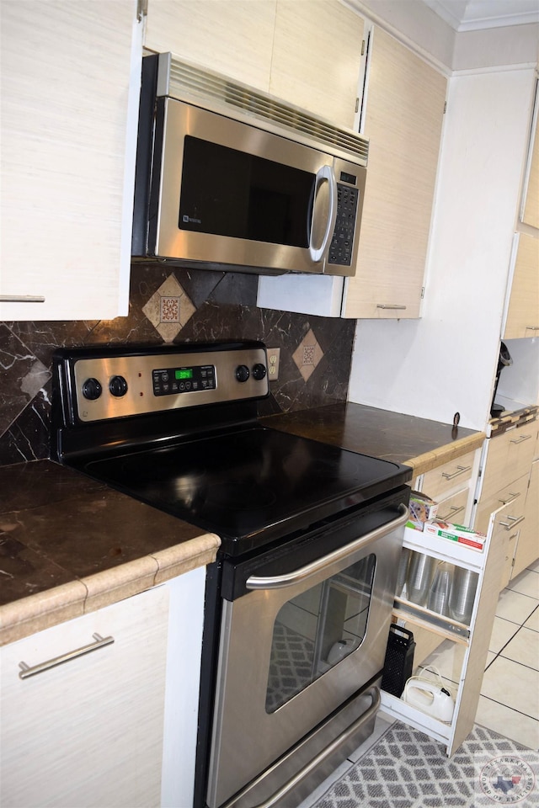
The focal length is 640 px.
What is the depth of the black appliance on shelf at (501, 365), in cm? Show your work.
Endpoints: (506, 345), (495, 416)
Actual size ≈ 30.0 cm
Size in the image = √((506 - 495)² + (416 - 345)²) = 72 px
Depth = focal length × actual size / size in the image = 640 × 30.0 / 72 = 266.7 cm
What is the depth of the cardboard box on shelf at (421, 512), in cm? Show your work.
Endpoints: (422, 493), (422, 529)
Actual size ≈ 10.6 cm
Size in the image = 529 - 493 = 36 px
Depth = focal length × actual size / size in the image = 640 × 10.6 / 36 = 188.4 cm
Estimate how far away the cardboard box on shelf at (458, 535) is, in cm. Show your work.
Endpoints: (425, 522), (484, 544)
Actual size ≈ 17.1 cm
Size in the image = √((484 - 425)² + (544 - 522)²) = 63 px
Depth = focal length × actual size / size in the image = 640 × 17.1 / 63 = 173.7 cm
